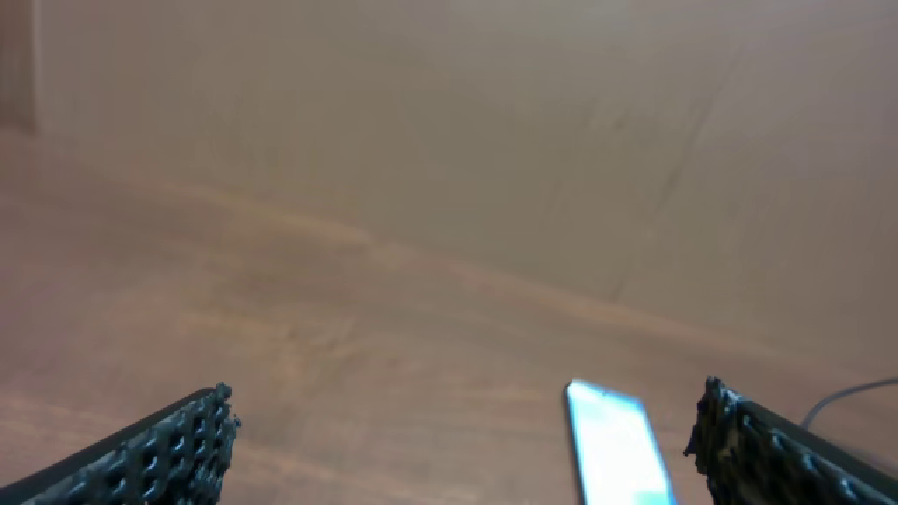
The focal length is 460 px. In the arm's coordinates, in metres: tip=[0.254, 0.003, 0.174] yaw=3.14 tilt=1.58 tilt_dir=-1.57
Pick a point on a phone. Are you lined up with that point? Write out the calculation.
Phone: at (625, 479)
Where the gripper would land, going straight down: below the picture
Gap right in the picture ≈ 0.202 m
Gap up in the picture ≈ 0.169 m
Picture right, in the arm's axes = (cos(yaw), sin(yaw)) = (cos(3.14), sin(3.14)) = (-1.000, 0.002)
Picture up, in the arm's axes = (-sin(yaw), cos(yaw)) = (-0.002, -1.000)
Move = gap right · picture right + gap up · picture up = 0.202 · (-1.000, 0.002) + 0.169 · (-0.002, -1.000) = (-0.202, -0.169) m
Target = tip + move = (0.254, 0.003) + (-0.202, -0.169) = (0.052, -0.166) m
Length of the move = √((-0.202)² + (-0.169)²) = 0.263 m
Lined up (within 0.02 m)? 0.263 ≥ 0.02, so no
